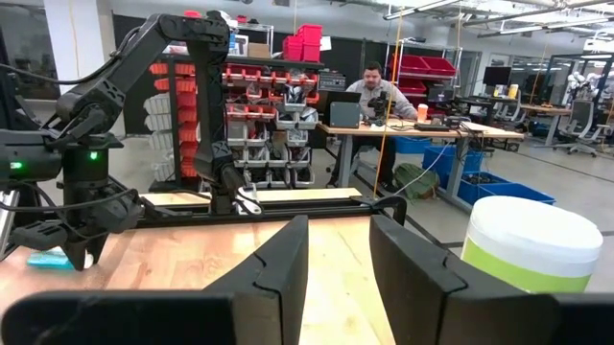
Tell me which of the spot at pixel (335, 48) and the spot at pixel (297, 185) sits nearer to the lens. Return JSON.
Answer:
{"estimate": "spot at pixel (297, 185)"}
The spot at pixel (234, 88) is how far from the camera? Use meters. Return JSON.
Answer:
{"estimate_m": 2.17}
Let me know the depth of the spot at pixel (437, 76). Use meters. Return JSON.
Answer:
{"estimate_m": 4.65}
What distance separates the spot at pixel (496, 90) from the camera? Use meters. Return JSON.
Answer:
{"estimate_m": 4.50}
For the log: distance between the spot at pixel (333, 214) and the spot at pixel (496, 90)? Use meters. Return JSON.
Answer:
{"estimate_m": 4.81}
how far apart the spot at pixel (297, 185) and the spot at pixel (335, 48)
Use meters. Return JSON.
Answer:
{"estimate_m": 2.86}
